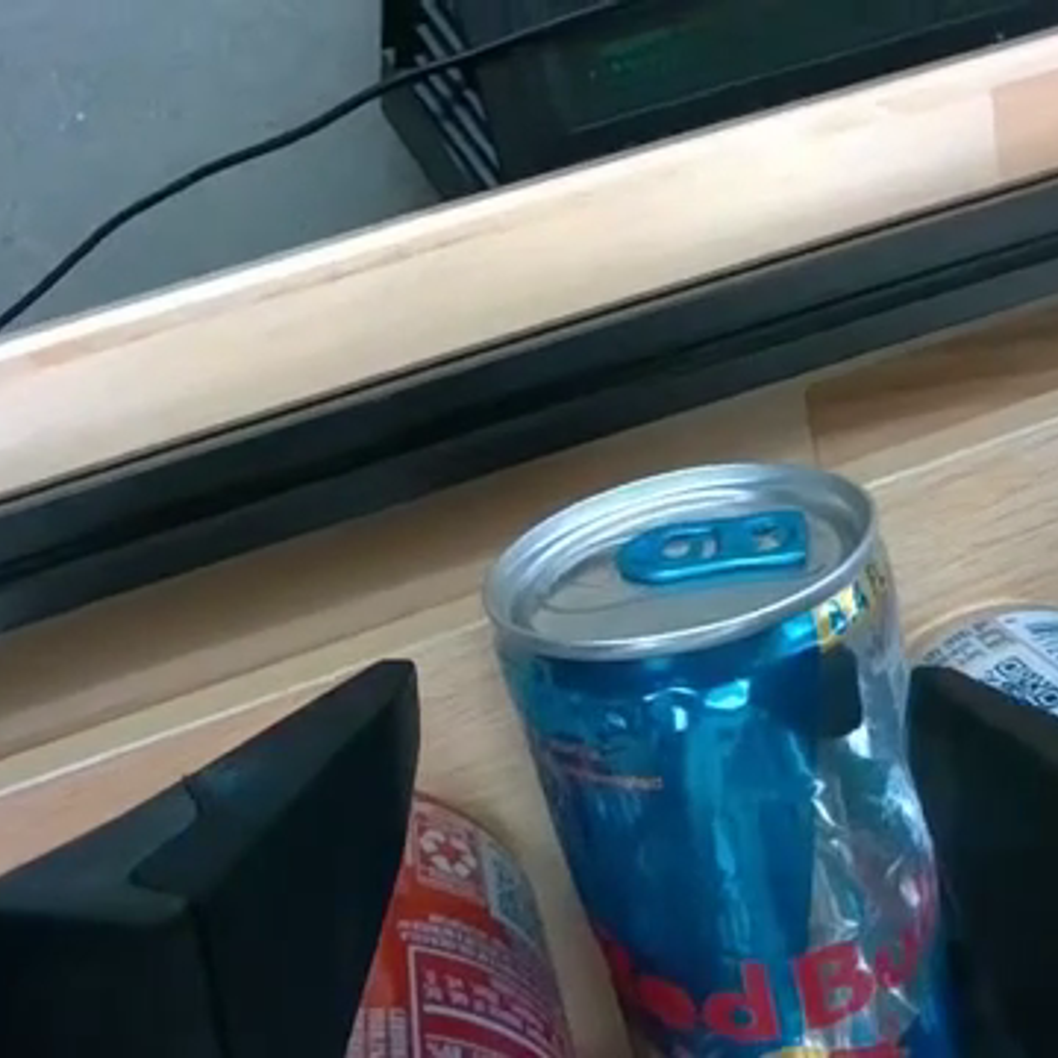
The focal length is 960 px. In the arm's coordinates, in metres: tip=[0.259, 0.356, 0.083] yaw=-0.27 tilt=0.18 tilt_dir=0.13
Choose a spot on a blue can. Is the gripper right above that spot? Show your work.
Blue can: pixel (724, 771)
Going straight down, the gripper lands at: (666, 704)
Gap right in the image ≈ 0.005 m
Gap up in the image ≈ -0.006 m
Image right, in the arm's axes = (cos(yaw), sin(yaw)) = (cos(-0.27), sin(-0.27)) = (0.964, -0.267)
Image up, in the arm's axes = (-sin(yaw), cos(yaw)) = (0.267, 0.964)
Move = gap right · image right + gap up · image up = 0.005 · (0.964, -0.267) + (-0.006) · (0.267, 0.964) = (0.003, -0.007) m
New position = tip + move = (0.259, 0.356) + (0.003, -0.007) = (0.262, 0.349) m
Length of the move = √(0.003² + (-0.007)²) = 0.008 m
Lined up (within 0.02 m)? 0.008 < 0.02, so yes
